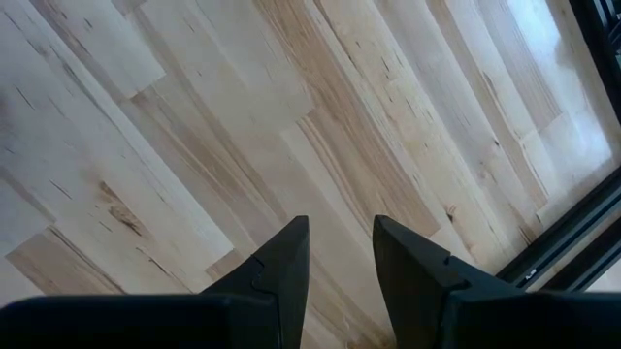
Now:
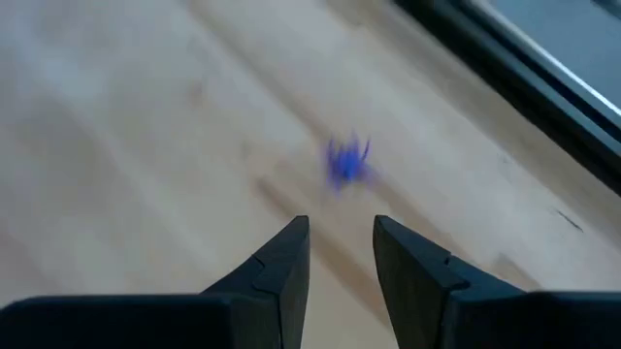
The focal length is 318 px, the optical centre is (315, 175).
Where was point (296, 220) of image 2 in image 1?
on the gripper
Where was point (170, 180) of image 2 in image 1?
out of view
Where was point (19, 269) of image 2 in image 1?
out of view
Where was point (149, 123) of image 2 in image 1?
out of view
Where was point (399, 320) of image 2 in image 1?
on the gripper
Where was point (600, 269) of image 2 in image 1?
out of view
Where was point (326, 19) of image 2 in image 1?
out of view
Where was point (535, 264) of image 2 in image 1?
out of view
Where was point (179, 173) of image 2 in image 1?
out of view
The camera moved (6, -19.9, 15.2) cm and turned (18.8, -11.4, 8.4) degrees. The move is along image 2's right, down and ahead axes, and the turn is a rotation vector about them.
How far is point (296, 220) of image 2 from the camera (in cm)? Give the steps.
In image 1: it moves with the camera, so can't triangulate
Depth by eye: about 10.0 cm
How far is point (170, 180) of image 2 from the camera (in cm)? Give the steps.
In image 1: out of view, so can't triangulate
Depth by eye: about 16.9 cm
